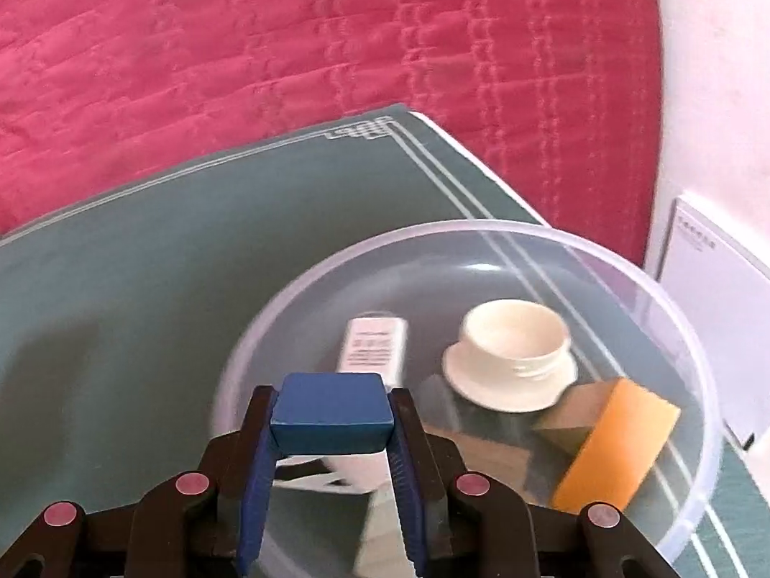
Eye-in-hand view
I'd like the distance from the camera to the blue block at (321, 414). Use a full sentence.
From the look of it, the blue block at (321, 414) is 0.104m from the camera.
Check whether the blue block at (321, 414) measures more than 0.01m from side to side.
yep
I'd like to know the distance between the orange block at (633, 427) and the blue block at (321, 414). Use a full sentence.
Measured point to point, the orange block at (633, 427) and the blue block at (321, 414) are 0.120m apart.
